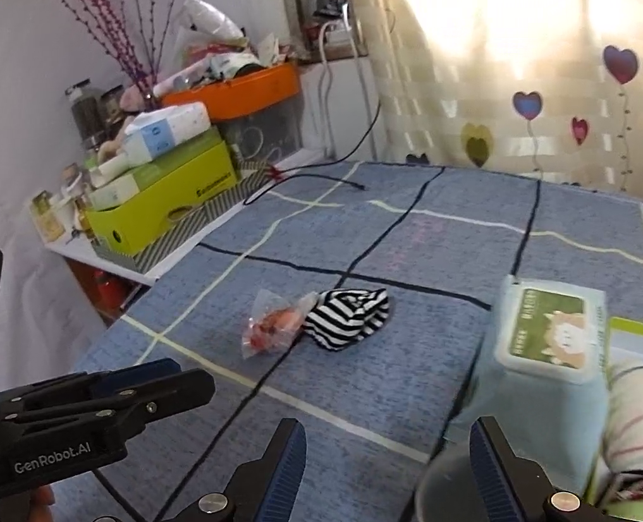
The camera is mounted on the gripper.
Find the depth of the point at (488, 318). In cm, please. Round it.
32 cm

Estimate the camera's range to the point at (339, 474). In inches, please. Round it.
9 in

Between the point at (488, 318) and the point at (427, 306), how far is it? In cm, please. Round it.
6 cm

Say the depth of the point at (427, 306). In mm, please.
354 mm

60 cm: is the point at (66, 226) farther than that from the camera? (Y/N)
Y

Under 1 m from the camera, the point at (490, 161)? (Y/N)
Y

